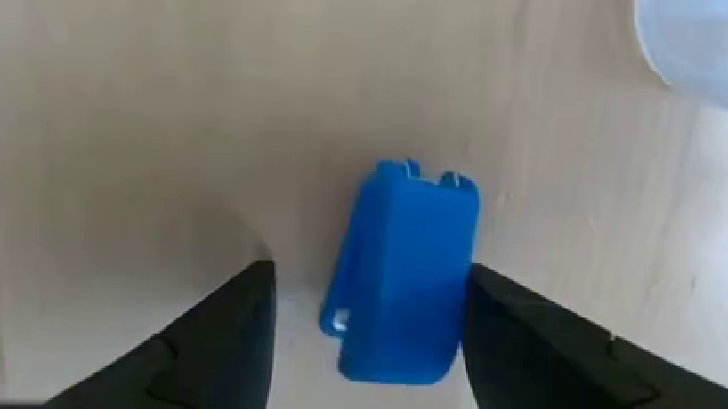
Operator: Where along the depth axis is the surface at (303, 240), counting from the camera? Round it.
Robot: Approximately 4 in
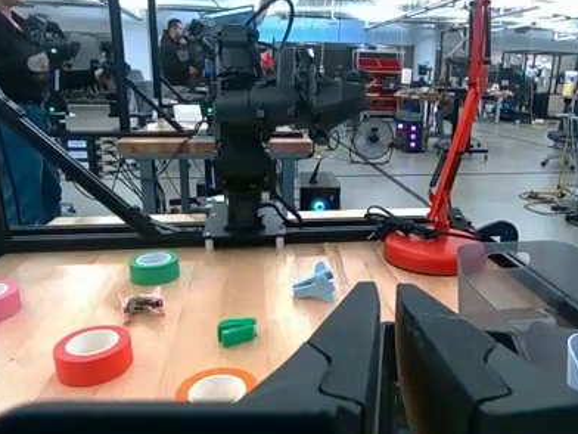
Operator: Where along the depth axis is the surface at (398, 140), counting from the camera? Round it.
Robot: Approximately 205 in
